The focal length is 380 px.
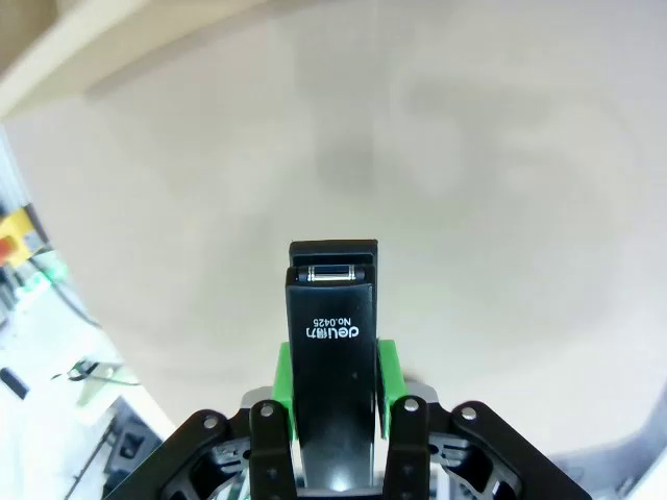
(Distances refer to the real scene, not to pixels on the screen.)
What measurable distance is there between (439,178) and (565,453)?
37.3 cm

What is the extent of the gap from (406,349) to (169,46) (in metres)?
0.274

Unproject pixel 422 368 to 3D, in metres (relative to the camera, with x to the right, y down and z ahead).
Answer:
(0.072, 0.091, 0.296)

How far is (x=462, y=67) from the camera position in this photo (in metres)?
0.173

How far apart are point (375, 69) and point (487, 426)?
175 millimetres

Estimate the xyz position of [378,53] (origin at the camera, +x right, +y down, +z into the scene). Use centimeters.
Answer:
(2.3, -10.7, 17.8)

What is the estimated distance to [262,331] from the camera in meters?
0.305

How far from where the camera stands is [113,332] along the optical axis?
35.6 centimetres

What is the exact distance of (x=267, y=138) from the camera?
21.5cm

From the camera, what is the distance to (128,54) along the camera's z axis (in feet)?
0.640

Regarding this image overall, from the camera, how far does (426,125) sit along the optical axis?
195 millimetres

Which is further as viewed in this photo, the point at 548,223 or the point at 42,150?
the point at 42,150

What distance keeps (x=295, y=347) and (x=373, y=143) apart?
0.137m

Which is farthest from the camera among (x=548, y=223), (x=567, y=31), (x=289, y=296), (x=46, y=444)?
(x=46, y=444)

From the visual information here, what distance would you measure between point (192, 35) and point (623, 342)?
1.286 feet

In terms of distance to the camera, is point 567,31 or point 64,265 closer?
point 567,31

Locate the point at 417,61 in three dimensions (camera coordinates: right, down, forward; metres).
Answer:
(0.043, -0.103, 0.177)

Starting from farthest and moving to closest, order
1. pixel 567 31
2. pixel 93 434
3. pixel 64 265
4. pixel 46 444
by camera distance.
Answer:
1. pixel 93 434
2. pixel 46 444
3. pixel 64 265
4. pixel 567 31

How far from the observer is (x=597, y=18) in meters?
0.138

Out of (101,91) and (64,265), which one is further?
(64,265)

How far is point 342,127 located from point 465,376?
0.222 metres

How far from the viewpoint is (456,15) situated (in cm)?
15.8

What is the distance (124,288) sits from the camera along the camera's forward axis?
31.2 cm
